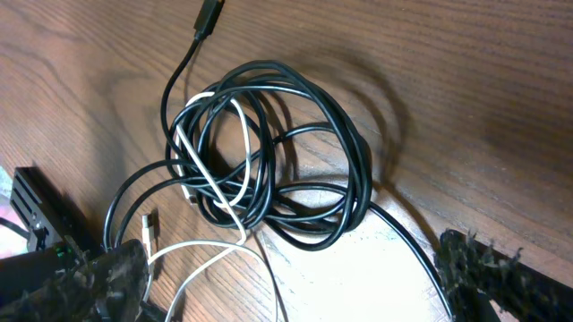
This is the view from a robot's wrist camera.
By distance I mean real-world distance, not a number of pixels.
### How long would a straight line from the spot at pixel (x=215, y=286) to the spot at pixel (x=243, y=155) be? Answer in a sentence.
Between the spot at pixel (x=215, y=286) and the spot at pixel (x=243, y=155), the distance is 11 centimeters.

### How long would a straight line from the spot at pixel (x=396, y=54) to the spot at pixel (x=520, y=140) be? Answer in a sentence.
Between the spot at pixel (x=396, y=54) and the spot at pixel (x=520, y=140), the distance is 7 centimeters.

### How long would a straight line from the spot at pixel (x=185, y=81) to the spot at pixel (x=541, y=57) be? Answer in a sentence.
Between the spot at pixel (x=185, y=81) and the spot at pixel (x=541, y=57), the distance is 23 centimeters.

### Camera-to-spot at pixel (x=562, y=183) range? Answer in a sentence.
In this image, the depth of the spot at pixel (x=562, y=183) is roughly 12 centimeters.

### Tell which is farther away: the spot at pixel (x=541, y=57) or the spot at pixel (x=396, y=54). Answer in a sentence.
Comparing the spot at pixel (x=541, y=57) with the spot at pixel (x=396, y=54), the object at greater depth is the spot at pixel (x=396, y=54).

### Looking at this photo, what's the depth of the spot at pixel (x=215, y=286)? Answer in a sentence.
The spot at pixel (x=215, y=286) sits 23 centimeters from the camera.

### I'd like to know which is nearer the camera: the spot at pixel (x=243, y=155) or the spot at pixel (x=520, y=140). Answer in a sentence.
Between the spot at pixel (x=243, y=155) and the spot at pixel (x=520, y=140), the one that comes first in depth is the spot at pixel (x=520, y=140).

### distance from camera to the spot at pixel (x=185, y=81)? Answer in a sentence.
From where the picture was taken, the spot at pixel (x=185, y=81) is about 25 centimeters away.

